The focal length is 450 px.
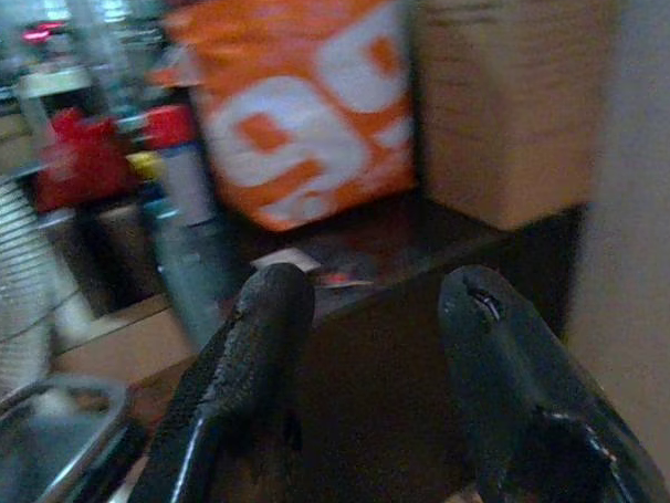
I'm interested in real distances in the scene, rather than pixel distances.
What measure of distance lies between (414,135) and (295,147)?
0.714 feet

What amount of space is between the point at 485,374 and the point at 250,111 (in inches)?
23.90

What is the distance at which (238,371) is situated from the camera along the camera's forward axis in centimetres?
6.3

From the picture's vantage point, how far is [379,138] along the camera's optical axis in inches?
27.18

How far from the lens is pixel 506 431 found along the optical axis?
64mm

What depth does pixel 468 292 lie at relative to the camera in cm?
8.4

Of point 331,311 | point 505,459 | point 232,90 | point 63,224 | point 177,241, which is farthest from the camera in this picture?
point 63,224

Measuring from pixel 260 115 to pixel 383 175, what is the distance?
0.217 metres

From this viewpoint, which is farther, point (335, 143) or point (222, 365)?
point (335, 143)

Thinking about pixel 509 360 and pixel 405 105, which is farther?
pixel 405 105

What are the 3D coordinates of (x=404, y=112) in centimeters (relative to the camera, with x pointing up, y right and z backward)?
(21.6, 10.9, -69.5)

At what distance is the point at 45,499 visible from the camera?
51.4cm

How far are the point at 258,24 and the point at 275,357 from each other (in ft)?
2.009

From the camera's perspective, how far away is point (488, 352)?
7.2 centimetres

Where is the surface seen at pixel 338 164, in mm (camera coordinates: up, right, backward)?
(131, 7, -679)

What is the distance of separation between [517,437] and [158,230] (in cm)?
90.6

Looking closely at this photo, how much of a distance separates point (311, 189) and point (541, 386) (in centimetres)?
63.2

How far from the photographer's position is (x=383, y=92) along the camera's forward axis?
66.2cm

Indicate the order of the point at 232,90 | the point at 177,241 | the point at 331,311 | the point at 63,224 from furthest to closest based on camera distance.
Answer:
1. the point at 63,224
2. the point at 177,241
3. the point at 232,90
4. the point at 331,311

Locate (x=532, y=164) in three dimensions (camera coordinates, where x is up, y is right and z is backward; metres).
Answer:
(0.111, 0.255, -0.566)

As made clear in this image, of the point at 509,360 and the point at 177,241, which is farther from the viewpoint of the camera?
the point at 177,241

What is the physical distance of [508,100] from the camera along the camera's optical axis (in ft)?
1.755

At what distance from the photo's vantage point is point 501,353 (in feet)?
0.224
